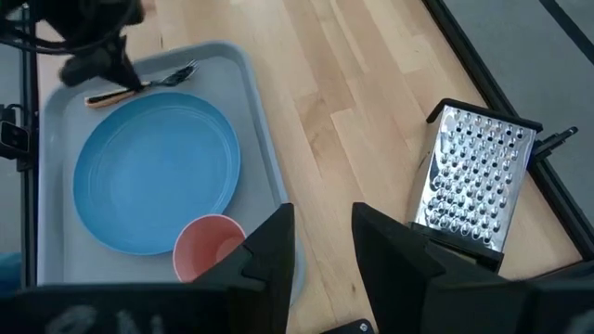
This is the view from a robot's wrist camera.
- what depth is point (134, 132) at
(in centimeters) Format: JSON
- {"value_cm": 48.5}
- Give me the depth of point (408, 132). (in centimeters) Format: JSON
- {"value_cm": 47.8}
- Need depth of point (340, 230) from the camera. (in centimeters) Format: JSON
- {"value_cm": 42.9}
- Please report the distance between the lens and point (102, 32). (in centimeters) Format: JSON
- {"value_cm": 38.7}
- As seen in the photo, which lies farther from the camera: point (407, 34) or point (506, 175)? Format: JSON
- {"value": "point (407, 34)"}
